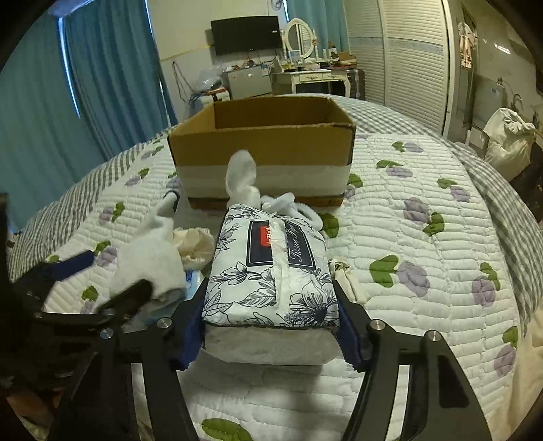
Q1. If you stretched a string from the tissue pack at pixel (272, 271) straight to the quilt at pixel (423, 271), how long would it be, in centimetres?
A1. 17.5

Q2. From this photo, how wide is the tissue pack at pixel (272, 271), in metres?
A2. 0.062

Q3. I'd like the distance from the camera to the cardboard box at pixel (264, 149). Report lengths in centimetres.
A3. 20.7

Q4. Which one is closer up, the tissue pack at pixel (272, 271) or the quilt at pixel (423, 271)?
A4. tissue pack

